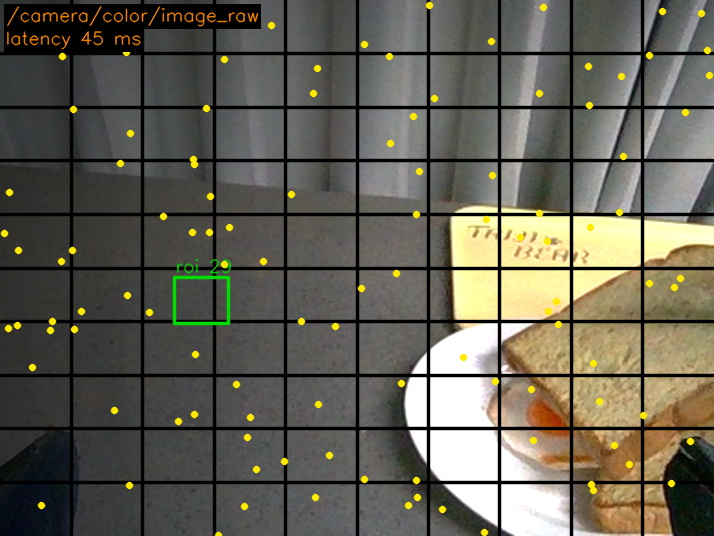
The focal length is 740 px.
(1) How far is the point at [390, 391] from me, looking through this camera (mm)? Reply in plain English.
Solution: The point at [390, 391] appears at a camera distance of 486mm.
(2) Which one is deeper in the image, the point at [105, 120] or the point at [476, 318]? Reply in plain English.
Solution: Between the point at [476, 318] and the point at [105, 120], the greater distance from the camera belongs to the point at [105, 120].
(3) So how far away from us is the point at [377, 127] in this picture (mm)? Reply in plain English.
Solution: The image puts the point at [377, 127] at a depth of 695mm.
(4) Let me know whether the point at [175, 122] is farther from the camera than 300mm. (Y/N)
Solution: Y
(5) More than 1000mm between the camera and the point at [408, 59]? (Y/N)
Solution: N
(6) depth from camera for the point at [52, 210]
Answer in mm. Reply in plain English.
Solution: The range from the camera to the point at [52, 210] is 710mm.
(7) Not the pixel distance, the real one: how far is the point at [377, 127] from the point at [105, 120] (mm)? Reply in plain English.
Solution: Measured in 3D, the distance from the point at [377, 127] to the point at [105, 120] is 268mm.
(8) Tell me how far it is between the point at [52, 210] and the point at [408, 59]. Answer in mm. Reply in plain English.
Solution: Measured in 3D, the distance from the point at [52, 210] to the point at [408, 59] is 373mm.
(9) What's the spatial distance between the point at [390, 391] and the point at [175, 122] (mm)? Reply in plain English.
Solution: The segment joining the point at [390, 391] and the point at [175, 122] has a length of 401mm.
